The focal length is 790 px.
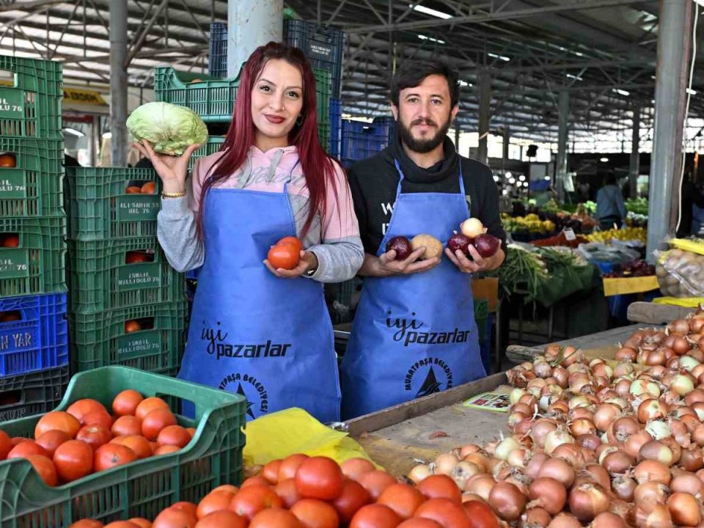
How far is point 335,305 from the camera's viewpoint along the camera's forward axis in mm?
5217

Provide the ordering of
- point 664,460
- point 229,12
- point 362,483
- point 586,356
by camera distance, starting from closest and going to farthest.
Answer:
1. point 362,483
2. point 664,460
3. point 586,356
4. point 229,12

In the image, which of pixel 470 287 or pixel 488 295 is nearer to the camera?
pixel 470 287

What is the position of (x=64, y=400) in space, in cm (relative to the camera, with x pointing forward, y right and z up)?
(194, -70, -33)

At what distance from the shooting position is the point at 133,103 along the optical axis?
18013mm

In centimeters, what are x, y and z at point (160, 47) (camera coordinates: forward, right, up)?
(1858, -447, 505)

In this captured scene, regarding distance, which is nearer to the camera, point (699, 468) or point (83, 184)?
point (699, 468)

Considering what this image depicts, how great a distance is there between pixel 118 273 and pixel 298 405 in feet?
2.85

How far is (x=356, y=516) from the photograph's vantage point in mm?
1360

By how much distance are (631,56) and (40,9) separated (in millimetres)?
13359

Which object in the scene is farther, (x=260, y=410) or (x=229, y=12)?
(x=229, y=12)

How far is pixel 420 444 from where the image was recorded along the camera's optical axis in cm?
247

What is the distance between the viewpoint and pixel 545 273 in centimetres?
790

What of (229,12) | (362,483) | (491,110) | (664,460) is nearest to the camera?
(362,483)

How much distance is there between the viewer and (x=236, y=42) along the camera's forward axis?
4.55 metres

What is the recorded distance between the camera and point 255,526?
130 cm

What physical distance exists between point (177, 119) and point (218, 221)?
1.52 feet

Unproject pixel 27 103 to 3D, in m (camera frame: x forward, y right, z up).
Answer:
(2.80, -1.14, 0.56)

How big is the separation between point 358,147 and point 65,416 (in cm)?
418

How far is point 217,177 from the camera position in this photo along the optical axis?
9.27 feet

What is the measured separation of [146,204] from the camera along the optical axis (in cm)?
318

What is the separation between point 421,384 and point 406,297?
36cm

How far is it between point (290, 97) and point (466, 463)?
1470 millimetres
